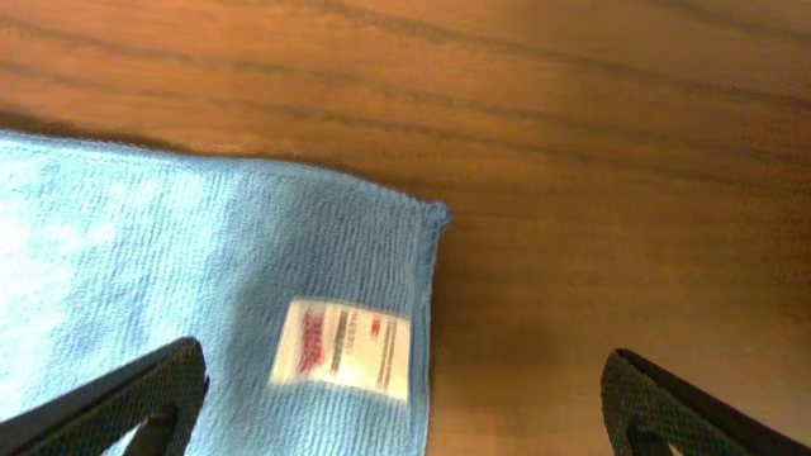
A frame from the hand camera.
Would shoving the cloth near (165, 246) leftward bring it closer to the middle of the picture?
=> No.
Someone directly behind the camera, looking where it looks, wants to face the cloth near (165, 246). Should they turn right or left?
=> Left.
